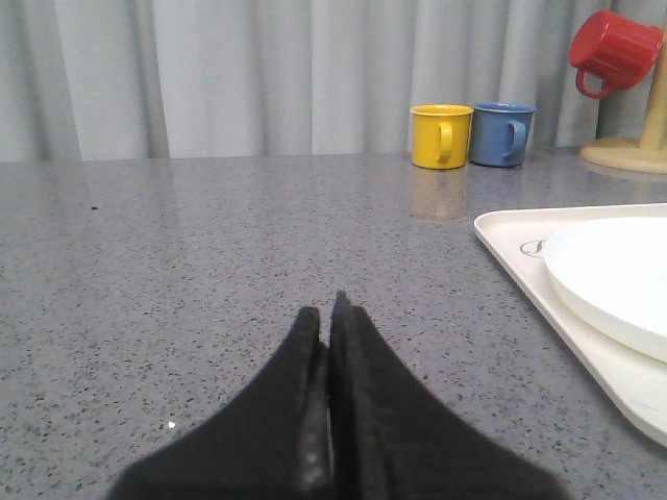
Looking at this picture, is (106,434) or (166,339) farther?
(166,339)

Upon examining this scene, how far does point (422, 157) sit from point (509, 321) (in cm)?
35.8

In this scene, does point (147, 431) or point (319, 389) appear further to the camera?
point (147, 431)

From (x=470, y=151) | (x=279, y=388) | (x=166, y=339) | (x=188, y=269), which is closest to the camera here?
(x=279, y=388)

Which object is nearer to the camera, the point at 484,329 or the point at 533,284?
the point at 484,329

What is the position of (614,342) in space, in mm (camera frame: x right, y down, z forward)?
(149, 61, 274)

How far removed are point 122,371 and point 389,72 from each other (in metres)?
0.54

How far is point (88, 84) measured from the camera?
65.7cm

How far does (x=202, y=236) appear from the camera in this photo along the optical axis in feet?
1.42

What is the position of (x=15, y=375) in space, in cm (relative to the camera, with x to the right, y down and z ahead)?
(-16.2, 7.5, 26.1)

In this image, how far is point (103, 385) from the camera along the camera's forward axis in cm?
25.1

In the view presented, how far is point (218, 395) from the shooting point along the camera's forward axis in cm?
24.3

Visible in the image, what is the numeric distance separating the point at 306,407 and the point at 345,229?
0.36 m

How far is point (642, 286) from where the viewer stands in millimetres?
328

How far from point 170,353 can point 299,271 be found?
4.54 inches

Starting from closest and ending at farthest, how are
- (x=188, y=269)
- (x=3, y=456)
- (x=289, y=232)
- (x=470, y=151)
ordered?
(x=3, y=456) < (x=188, y=269) < (x=289, y=232) < (x=470, y=151)

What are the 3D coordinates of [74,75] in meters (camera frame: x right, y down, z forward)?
(-0.329, -0.191, 0.652)

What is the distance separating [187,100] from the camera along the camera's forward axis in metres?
0.67

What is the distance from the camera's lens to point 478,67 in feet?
2.29

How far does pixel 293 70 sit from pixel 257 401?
0.65 metres

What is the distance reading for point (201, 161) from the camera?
27.02 inches

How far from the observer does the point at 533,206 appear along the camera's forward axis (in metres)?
0.49

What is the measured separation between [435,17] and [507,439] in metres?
0.57
